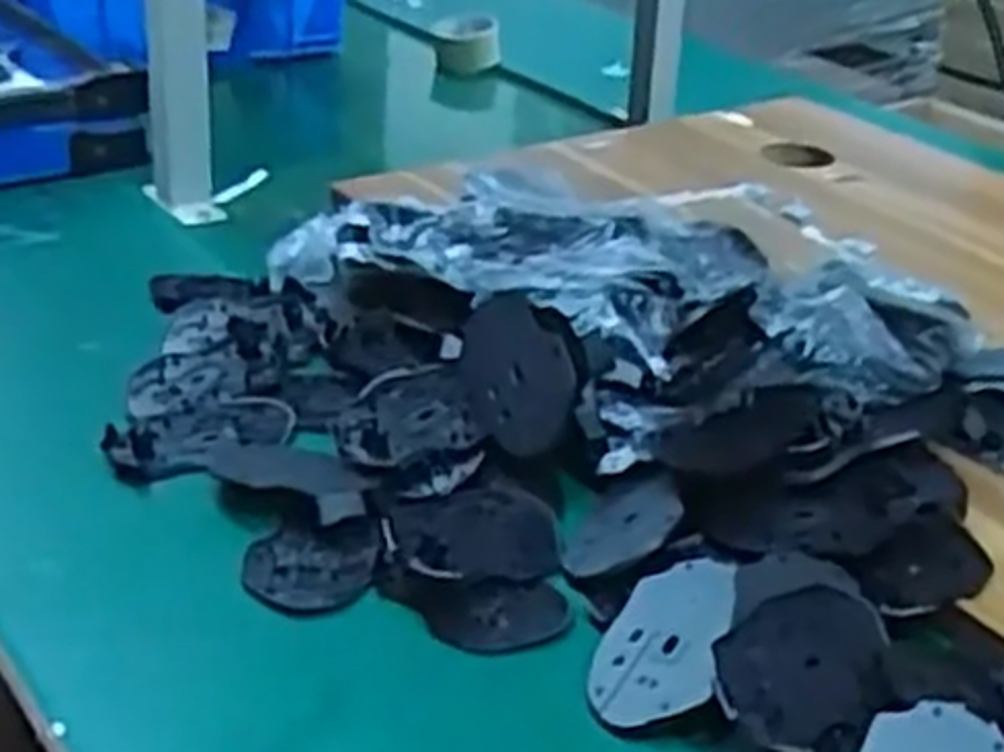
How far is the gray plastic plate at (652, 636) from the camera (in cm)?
75.5
